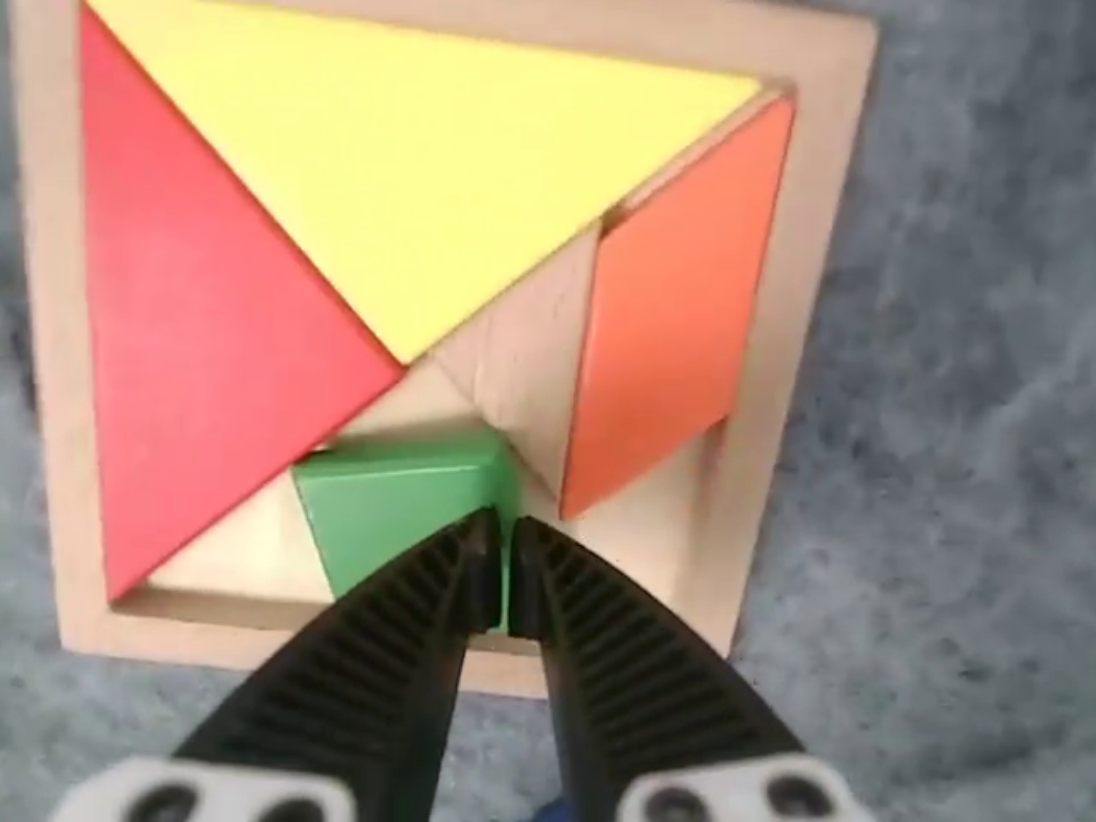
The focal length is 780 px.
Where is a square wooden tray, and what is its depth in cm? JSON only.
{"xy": [819, 257], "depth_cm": 12.3}
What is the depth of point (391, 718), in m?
0.084
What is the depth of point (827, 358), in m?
0.134
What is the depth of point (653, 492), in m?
0.138
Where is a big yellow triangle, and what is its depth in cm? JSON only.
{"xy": [428, 172], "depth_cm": 11.7}
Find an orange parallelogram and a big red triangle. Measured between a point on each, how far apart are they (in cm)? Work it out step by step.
Orange parallelogram: pixel (668, 326), depth ~ 12.4 cm
Big red triangle: pixel (189, 326), depth ~ 12.4 cm
Gap in the image plane ~ 7.6 cm
Depth gap = 12.4 - 12.4 = 0.0 cm
Distance = sqrt(gap in the image plane**2 + depth gap**2) = sqrt(7.6**2 + 0.0**2) = 7.6 cm
